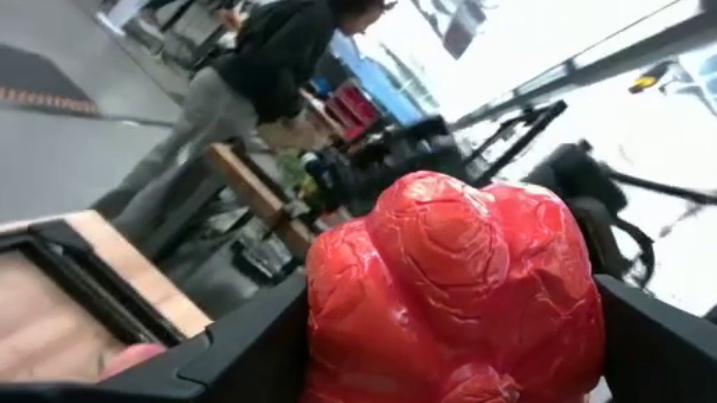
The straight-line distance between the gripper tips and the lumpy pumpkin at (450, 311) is 2.7 cm.
